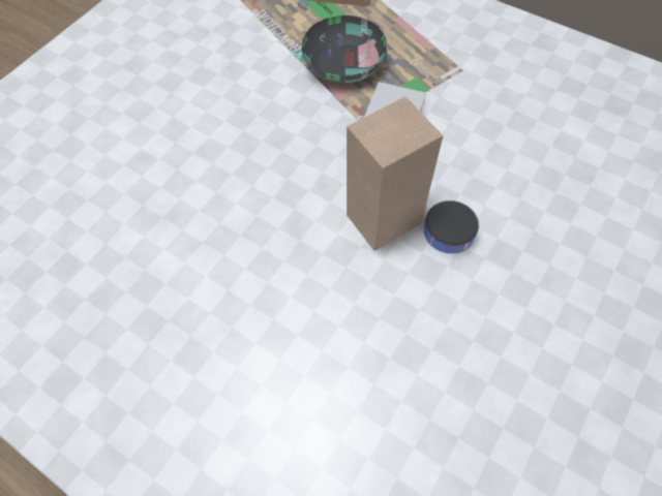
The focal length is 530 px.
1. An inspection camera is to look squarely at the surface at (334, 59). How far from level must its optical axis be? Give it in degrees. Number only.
90
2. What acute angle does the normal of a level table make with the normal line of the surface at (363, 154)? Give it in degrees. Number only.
89
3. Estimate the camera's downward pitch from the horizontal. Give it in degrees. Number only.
62
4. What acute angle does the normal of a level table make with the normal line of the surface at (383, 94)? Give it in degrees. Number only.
0
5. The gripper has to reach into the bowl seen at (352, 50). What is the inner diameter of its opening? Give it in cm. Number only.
16.5
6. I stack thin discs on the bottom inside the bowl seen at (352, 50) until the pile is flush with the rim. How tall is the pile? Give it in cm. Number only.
4.4
